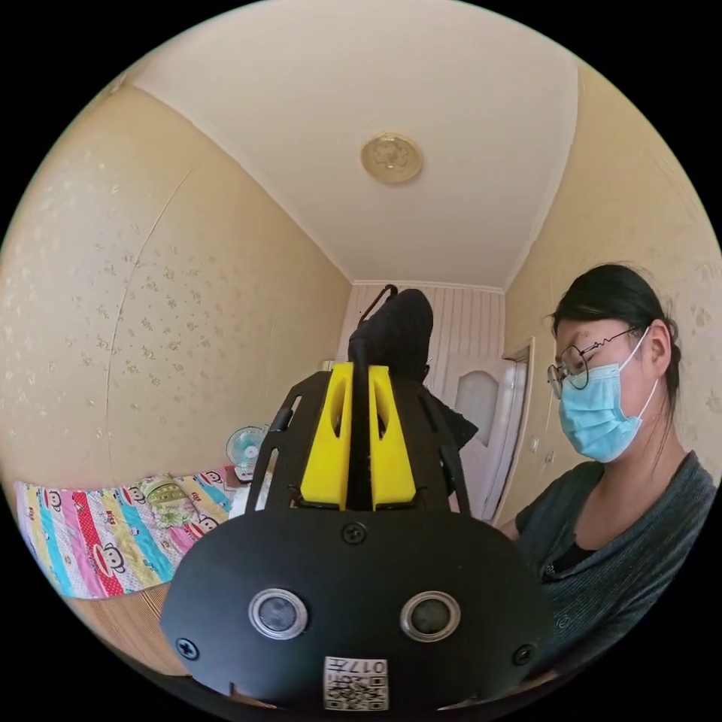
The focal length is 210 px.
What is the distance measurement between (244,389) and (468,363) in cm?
241.9

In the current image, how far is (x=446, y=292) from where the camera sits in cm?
260.0

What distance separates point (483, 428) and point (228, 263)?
303.3cm

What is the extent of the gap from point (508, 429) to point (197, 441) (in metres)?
3.095

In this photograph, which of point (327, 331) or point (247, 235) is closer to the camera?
point (247, 235)

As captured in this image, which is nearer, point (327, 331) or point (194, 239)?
point (194, 239)

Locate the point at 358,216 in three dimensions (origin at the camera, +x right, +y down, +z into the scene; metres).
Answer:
(-0.042, -1.425, 1.691)

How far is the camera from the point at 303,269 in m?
2.052

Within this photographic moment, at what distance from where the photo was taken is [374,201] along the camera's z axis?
149.0 centimetres

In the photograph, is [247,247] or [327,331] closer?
[247,247]

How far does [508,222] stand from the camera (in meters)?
1.321

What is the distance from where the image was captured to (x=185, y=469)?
43.81 inches

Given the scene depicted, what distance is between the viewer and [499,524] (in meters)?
1.265

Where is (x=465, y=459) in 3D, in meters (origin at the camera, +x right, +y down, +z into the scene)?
(1.220, 1.089, 2.223)

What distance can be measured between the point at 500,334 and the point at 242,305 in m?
2.838

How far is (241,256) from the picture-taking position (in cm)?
136.8

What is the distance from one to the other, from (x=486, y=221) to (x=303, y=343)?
2171 mm

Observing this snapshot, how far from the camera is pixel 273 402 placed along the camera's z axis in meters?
1.930

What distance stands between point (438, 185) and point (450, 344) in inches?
69.77

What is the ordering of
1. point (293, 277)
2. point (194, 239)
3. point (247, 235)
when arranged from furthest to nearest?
1. point (293, 277)
2. point (247, 235)
3. point (194, 239)

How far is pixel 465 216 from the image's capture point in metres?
1.428

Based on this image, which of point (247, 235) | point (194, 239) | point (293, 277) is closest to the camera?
point (194, 239)

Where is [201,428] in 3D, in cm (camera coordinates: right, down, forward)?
(-118.5, 44.0, 125.9)
